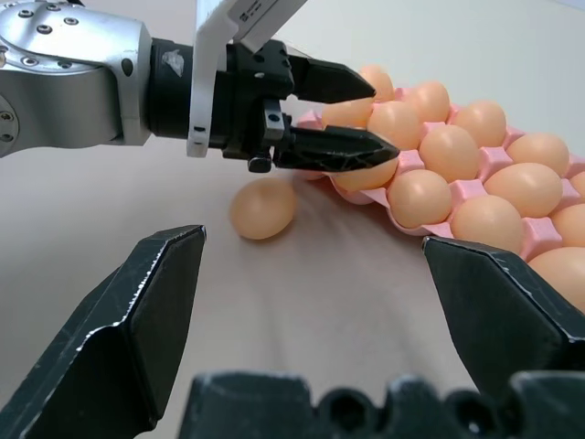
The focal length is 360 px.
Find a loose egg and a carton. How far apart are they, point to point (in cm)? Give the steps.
Loose egg: at (263, 208), depth: about 24.2 cm
Carton: at (528, 229), depth: about 22.9 cm
Offset in the image plane: about 17.1 cm
Depth offset = 24.2 - 22.9 = 1.3 cm
Distance = sqrt(offset in the image plane^2 + depth offset^2) = sqrt(17.1^2 + 1.3^2) = 17.1 cm
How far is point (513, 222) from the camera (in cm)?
22.1
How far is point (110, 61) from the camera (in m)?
0.162
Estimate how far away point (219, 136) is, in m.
0.199
